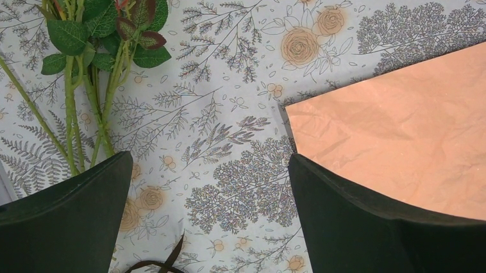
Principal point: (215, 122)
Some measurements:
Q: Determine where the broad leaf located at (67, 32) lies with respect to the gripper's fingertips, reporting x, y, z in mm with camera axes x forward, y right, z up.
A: 93, -129, 98
